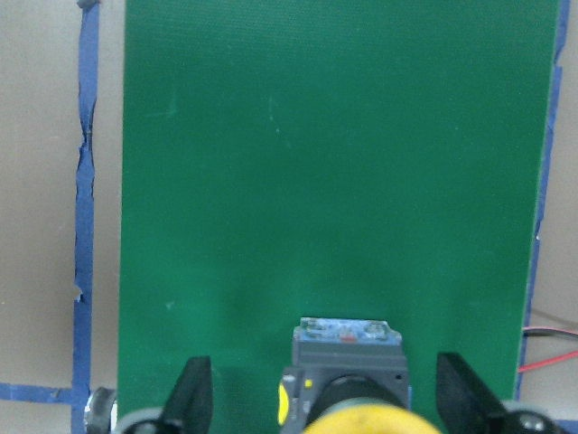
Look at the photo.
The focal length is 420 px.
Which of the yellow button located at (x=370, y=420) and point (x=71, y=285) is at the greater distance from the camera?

point (x=71, y=285)

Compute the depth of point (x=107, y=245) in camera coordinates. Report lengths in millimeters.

227 mm

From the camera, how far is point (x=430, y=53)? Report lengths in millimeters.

145 mm

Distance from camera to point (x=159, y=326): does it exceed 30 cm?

no

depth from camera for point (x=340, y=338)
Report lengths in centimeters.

14.3 cm

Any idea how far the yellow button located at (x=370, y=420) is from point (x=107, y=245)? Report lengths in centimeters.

17.3 cm

